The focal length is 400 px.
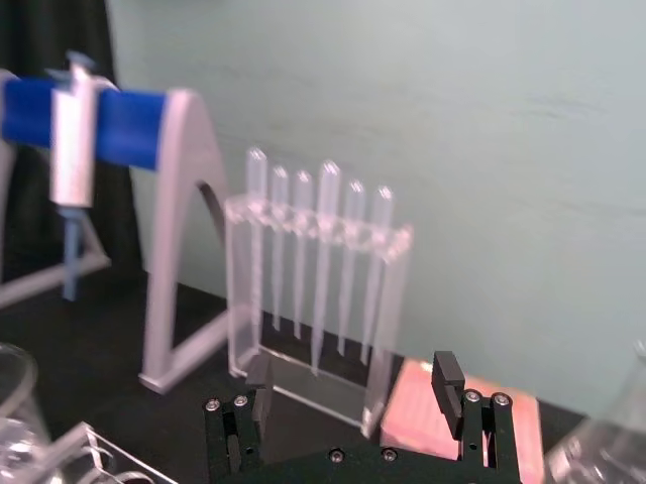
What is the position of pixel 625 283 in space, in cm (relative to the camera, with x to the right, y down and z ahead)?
(46.7, 6.3, 60.7)

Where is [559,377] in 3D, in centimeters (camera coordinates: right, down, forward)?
(42.7, 24.3, 70.8)

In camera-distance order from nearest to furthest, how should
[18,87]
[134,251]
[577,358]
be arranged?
[18,87]
[577,358]
[134,251]

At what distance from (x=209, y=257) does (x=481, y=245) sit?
59.9 cm

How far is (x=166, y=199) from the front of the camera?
34.4 centimetres

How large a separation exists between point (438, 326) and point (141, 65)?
80.8 cm

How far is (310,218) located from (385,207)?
6.8cm

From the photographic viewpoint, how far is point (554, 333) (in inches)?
26.77

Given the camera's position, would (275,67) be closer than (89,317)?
No

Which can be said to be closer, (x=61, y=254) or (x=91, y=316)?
(x=91, y=316)

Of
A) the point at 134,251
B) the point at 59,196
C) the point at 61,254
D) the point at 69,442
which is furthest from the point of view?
the point at 134,251

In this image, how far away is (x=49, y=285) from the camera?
544mm

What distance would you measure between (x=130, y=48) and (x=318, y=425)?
0.833m

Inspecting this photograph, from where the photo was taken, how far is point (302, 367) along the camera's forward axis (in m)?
0.426

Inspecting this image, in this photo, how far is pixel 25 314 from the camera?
48.6 cm

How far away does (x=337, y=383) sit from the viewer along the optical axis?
16.11 inches

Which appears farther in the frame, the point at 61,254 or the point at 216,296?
the point at 61,254

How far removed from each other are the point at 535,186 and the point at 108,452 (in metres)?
0.630

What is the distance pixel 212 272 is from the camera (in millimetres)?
953

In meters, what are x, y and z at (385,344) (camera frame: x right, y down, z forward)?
(0.053, 0.086, 0.336)

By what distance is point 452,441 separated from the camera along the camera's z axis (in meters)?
0.296

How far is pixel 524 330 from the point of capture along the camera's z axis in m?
0.700

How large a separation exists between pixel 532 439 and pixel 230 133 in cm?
71.2
